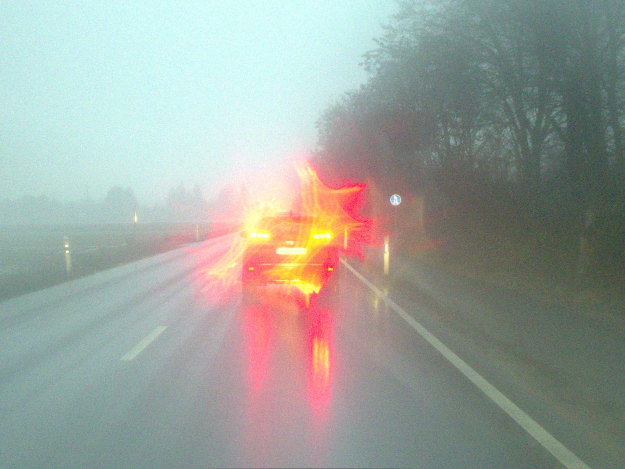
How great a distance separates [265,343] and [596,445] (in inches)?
548

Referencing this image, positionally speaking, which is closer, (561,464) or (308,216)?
(561,464)

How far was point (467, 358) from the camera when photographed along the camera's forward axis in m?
14.1

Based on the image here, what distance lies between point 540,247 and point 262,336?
1421 centimetres

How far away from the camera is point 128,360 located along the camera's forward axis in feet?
45.8

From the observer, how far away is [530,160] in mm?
40113

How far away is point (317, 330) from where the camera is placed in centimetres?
2304

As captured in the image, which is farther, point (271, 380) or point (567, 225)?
point (567, 225)

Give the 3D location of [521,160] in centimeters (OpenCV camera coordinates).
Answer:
(629, -220, 4026)

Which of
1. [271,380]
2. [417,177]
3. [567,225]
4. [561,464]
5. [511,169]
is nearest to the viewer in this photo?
[561,464]

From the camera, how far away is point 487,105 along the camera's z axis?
46.1 m

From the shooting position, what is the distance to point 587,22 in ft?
155

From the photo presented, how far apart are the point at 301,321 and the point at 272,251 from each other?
51.9 inches

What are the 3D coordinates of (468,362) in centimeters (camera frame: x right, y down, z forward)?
(164, 134, 1409)

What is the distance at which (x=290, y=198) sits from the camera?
2324cm

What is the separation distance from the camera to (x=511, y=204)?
42086mm

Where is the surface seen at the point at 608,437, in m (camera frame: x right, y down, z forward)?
(2.18, 1.49, 9.90)

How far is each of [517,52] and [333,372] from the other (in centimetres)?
2430

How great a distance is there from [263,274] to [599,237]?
29.2ft

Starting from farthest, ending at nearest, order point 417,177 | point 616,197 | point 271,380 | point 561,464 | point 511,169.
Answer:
1. point 417,177
2. point 511,169
3. point 616,197
4. point 271,380
5. point 561,464

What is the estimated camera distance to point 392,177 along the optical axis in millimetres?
77001

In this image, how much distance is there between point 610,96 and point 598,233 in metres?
19.5
